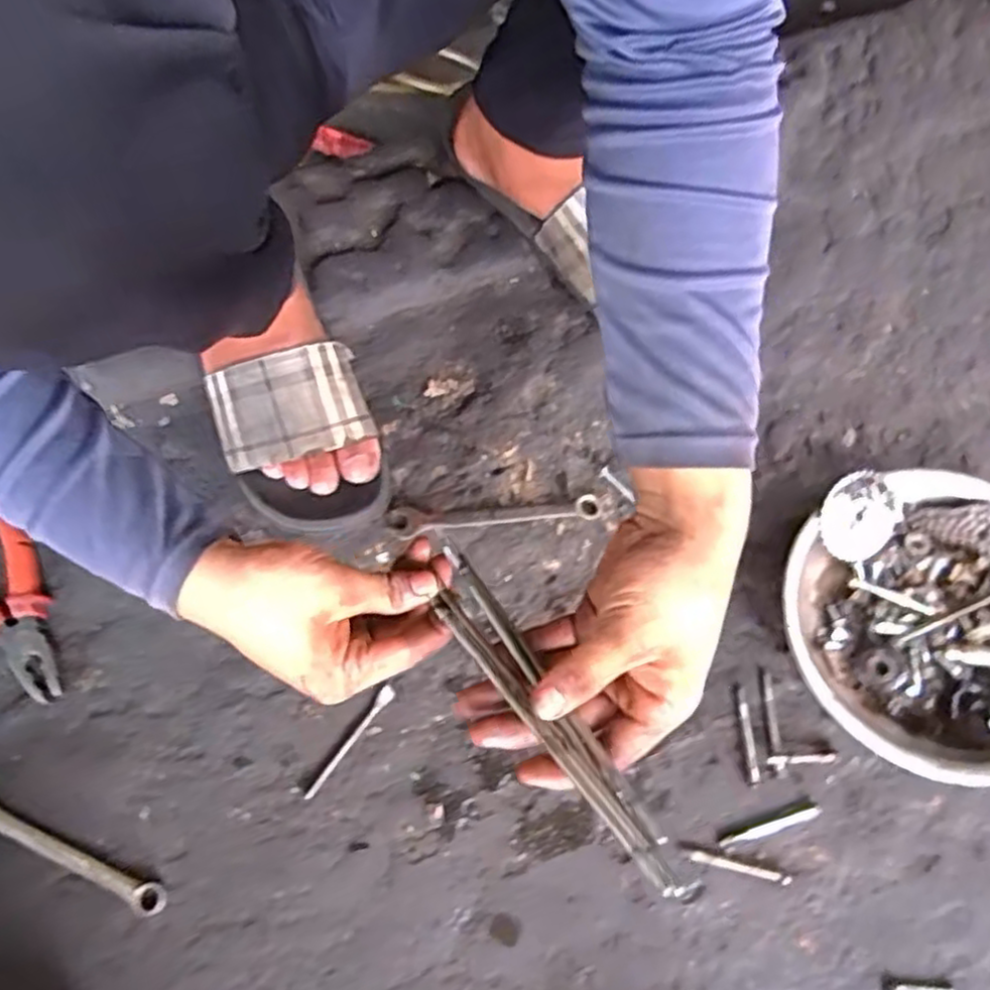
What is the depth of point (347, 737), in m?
0.486
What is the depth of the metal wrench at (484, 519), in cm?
54.5
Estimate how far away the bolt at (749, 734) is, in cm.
48.7
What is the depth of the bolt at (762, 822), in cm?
46.8
